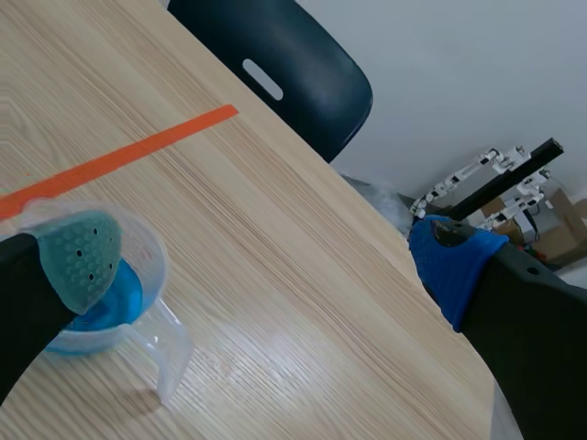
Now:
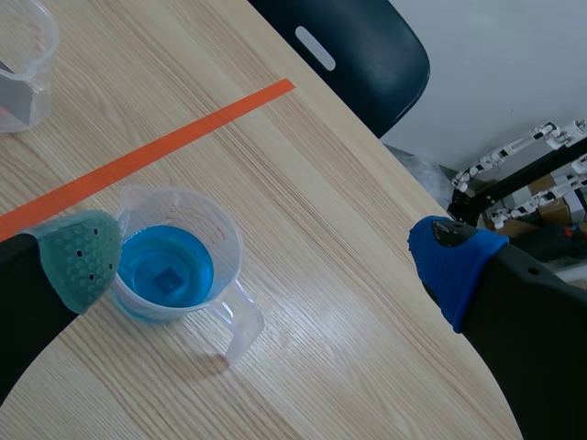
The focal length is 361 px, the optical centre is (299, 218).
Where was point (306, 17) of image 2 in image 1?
[253, 51]
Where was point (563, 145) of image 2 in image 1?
[507, 169]
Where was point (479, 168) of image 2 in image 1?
[434, 194]
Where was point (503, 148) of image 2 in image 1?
[454, 174]
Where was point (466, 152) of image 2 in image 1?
[420, 180]
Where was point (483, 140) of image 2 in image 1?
[436, 168]
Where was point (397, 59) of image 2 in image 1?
[341, 86]
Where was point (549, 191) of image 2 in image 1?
[500, 212]
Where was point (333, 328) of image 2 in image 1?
[282, 353]
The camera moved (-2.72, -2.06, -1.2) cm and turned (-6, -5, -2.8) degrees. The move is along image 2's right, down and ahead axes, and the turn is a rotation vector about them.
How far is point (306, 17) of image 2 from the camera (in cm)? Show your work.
Match in image 1: (253, 51)
Lens distortion: small
With the camera's turn undone = (253, 51) rotated by (6, 5, 2.8) degrees = (293, 2)
Disparity in y = 2 - 17 = -15 px
Pixels from centre = 2 - 218 = -216 px
Depth = (focal length * move down - pixels from centre * move ahead) / disparity = (361 * (-2.06) - (-216) * (-1.2)) / (-15) = (-743.66 - 259.2) / (-15) = -1002.86 / (-15) = 66.9 cm
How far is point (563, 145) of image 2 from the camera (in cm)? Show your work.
Match in image 1: (507, 169)
Lens distortion: small
With the camera's turn undone = (507, 169) rotated by (6, 5, 2.8) degrees = (559, 138)
Disparity in y = 138 - 145 = -7 px, too small to triangulate
Depth by eye ~ 144.1 cm
